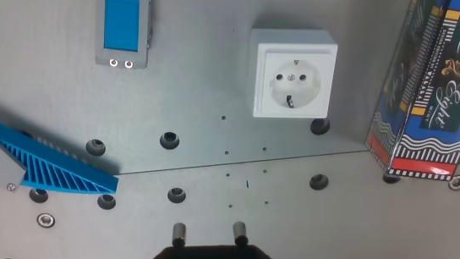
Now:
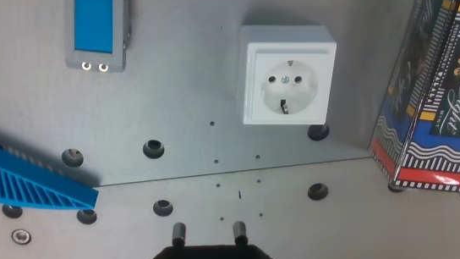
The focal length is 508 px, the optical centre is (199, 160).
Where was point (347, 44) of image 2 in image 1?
[346, 46]
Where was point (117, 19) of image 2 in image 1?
[142, 21]
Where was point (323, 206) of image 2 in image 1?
[324, 195]
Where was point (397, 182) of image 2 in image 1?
[390, 171]
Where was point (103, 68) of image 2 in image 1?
[128, 65]
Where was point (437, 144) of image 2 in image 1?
[427, 136]
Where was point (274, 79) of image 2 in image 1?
[281, 76]
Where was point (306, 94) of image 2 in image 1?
[310, 90]
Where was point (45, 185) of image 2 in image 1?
[72, 171]
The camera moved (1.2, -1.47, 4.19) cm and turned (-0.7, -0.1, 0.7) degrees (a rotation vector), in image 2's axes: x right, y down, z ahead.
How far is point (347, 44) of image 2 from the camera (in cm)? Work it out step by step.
Same point in image 1: (346, 46)
Lens distortion: small
Corrected for the turn = (346, 46) rotated by (0.7, 0.1, -0.7) degrees = (346, 38)
Disparity in y = 38 - 44 = -6 px, too small to triangulate
Depth by eye ≈ 39.7 cm
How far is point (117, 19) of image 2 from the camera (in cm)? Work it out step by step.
Same point in image 1: (142, 21)
Lens distortion: small
Corrected for the turn = (142, 21) rotated by (0.7, 0.1, -0.7) degrees = (141, 15)
Disparity in x = 141 - 117 = 24 px
Pixels from centre = 141 - 199 = -58 px
Depth = (focal length × move right - pixels from centre × move ahead) / disparity = (508 × 1.2 - (-58) × 4.19) / 24 = (609.6 - (-243.02)) / 24 = 852.62 / 24 = 35.5 cm
